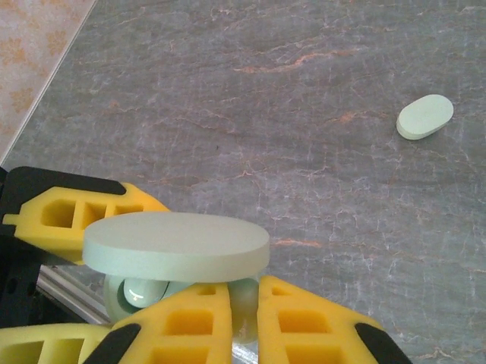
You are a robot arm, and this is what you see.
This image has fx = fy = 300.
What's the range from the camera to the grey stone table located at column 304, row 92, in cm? 41.4 cm.
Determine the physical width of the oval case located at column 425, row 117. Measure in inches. 1.7 in.
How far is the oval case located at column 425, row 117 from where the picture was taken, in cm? 33.7 cm.
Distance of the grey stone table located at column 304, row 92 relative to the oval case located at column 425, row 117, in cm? 15.5 cm.
